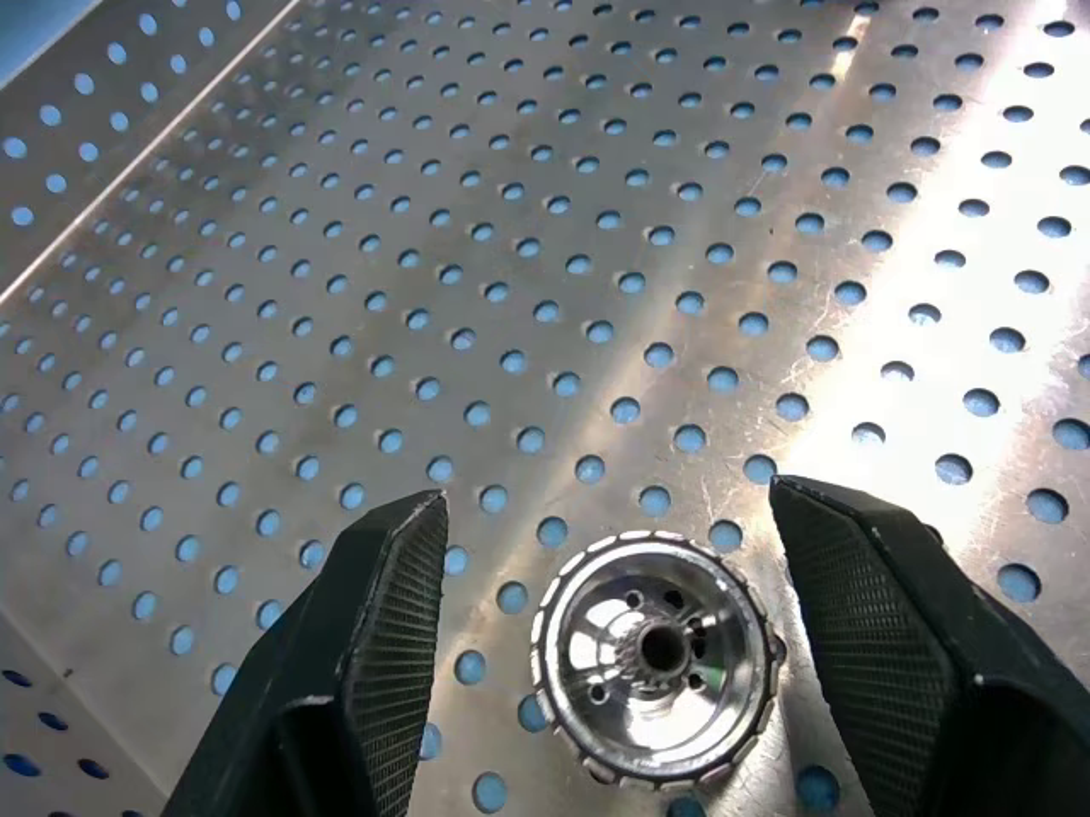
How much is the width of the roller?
3.9 cm
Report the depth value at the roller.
11.0 cm
